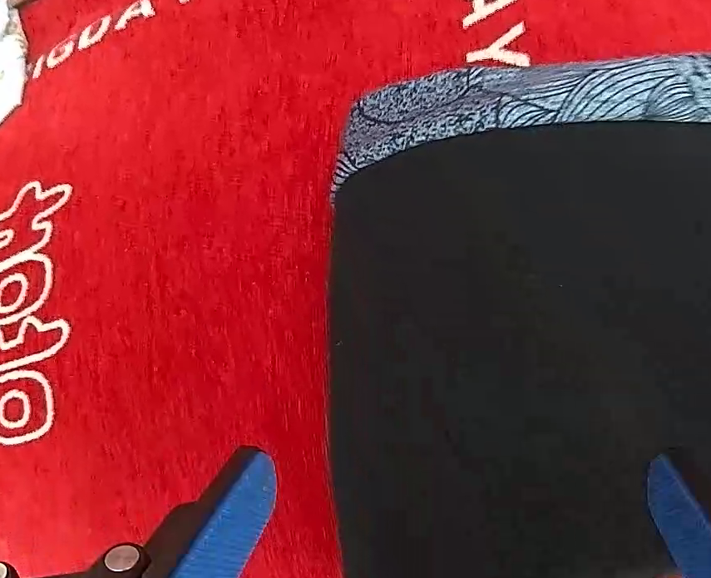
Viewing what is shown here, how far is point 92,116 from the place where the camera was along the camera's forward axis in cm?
30.4

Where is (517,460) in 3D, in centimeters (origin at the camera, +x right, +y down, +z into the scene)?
(4.6, 5.0, 13.8)

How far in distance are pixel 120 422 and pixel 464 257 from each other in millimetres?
217

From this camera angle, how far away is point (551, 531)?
0.130 m

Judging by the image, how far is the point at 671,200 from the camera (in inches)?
5.59

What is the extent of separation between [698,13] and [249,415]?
1.110 feet

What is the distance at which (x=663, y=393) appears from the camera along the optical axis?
13.1 centimetres

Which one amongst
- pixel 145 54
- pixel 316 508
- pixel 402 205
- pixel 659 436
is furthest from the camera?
pixel 145 54

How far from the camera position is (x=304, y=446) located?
0.240 m

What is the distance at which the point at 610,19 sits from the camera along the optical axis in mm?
233

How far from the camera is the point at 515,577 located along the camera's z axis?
13.0cm

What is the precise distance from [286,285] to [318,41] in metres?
0.146

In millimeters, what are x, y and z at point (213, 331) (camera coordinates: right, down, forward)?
(-75, 21, 262)

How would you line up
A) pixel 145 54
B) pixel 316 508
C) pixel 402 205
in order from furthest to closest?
1. pixel 145 54
2. pixel 316 508
3. pixel 402 205

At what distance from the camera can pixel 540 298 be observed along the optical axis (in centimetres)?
14.7

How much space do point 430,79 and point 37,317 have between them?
0.884ft

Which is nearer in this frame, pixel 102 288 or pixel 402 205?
pixel 402 205

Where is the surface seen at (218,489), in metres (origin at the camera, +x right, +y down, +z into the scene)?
(-0.030, 0.041, 0.099)

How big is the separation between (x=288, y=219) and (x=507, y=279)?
14.0 cm

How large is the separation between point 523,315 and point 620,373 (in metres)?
0.035

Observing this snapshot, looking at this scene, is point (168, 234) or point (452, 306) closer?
point (452, 306)

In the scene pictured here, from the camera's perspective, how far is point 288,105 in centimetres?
27.8

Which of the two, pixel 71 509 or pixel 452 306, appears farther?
pixel 71 509
